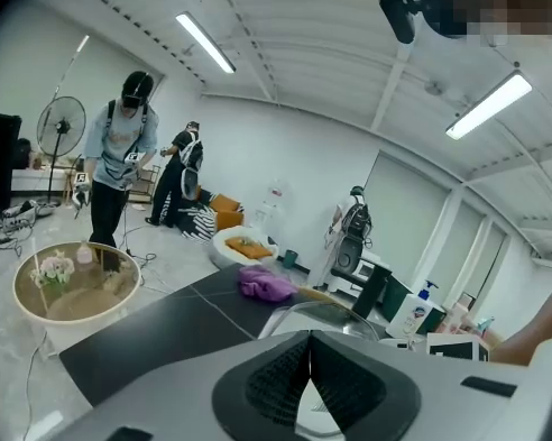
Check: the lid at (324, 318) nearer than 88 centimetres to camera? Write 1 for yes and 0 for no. 1
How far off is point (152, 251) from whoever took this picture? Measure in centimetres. 177.8
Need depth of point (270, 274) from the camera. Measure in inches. 17.2
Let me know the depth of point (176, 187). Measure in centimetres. 254.0
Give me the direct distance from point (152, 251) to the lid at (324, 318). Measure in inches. 82.6
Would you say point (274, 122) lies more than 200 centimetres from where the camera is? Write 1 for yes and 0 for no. 1
